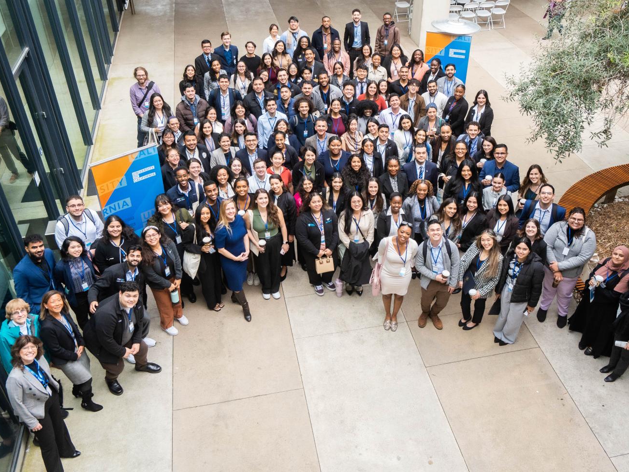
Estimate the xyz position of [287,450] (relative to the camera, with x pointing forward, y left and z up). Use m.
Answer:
(6.09, 0.27, -2.20)

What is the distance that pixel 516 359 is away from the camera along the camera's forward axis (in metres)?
7.15

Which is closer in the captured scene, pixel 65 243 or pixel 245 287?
pixel 65 243

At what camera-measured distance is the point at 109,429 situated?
20.5 ft

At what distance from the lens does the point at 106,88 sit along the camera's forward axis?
14118 mm

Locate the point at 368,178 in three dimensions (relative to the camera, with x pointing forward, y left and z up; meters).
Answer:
(8.05, -0.73, 0.78)

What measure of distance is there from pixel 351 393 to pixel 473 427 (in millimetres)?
1339

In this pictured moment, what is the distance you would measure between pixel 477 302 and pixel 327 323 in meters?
1.88

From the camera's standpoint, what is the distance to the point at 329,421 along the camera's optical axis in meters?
6.39

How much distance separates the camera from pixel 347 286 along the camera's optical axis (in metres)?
8.18

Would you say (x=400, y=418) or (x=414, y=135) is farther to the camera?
(x=414, y=135)

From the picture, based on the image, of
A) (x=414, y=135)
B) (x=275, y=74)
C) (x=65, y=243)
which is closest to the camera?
(x=65, y=243)

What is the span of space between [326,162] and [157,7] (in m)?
14.4

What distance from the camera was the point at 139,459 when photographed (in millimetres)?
5976

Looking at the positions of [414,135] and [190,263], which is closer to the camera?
[190,263]

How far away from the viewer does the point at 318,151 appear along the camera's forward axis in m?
8.94

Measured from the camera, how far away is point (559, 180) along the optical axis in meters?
10.6

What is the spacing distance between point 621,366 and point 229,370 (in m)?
4.43

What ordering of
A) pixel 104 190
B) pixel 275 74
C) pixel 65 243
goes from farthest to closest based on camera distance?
pixel 275 74 → pixel 104 190 → pixel 65 243

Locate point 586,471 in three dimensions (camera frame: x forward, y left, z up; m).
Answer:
(5.96, -2.69, -2.33)

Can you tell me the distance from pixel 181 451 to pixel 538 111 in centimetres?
598

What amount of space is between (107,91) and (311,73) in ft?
19.7

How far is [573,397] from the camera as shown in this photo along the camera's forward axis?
668 cm
